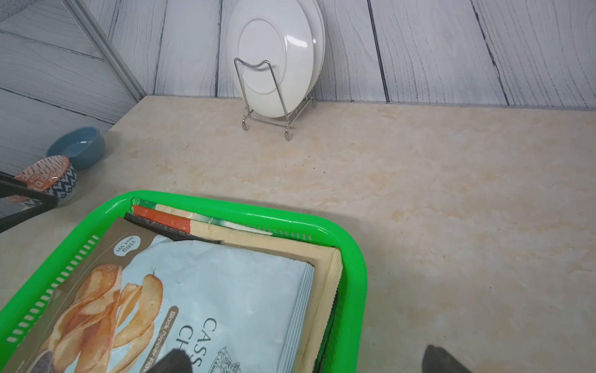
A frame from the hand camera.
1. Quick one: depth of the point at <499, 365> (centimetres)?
That's 22.6 cm.
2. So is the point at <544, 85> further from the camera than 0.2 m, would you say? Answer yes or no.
yes
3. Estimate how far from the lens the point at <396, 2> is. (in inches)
The depth is 17.7 in.
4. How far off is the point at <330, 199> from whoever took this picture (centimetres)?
39.2 cm.
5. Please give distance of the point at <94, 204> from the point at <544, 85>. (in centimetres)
roughly 85.8 cm
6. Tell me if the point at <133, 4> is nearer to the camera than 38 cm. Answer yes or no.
no
